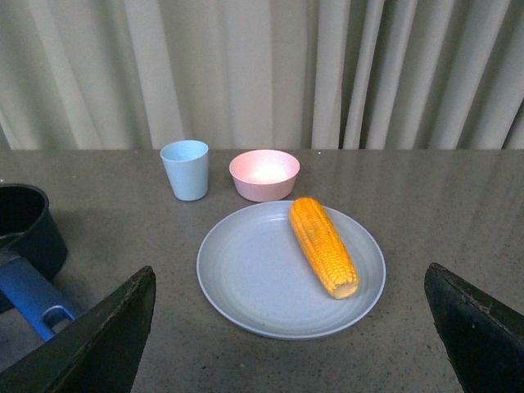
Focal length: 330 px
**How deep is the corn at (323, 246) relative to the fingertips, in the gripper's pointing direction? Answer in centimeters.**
23.0 centimeters

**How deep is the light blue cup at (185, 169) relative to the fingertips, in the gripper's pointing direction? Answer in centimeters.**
38.6 centimeters

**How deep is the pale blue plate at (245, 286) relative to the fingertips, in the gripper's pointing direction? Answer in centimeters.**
21.1 centimeters

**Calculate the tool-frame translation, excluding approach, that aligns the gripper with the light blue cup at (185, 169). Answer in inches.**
5.1 inches left, 5.6 inches down

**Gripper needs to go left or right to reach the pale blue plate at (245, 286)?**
Left

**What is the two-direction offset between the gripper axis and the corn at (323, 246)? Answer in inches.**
2.5 inches right, 6.6 inches down

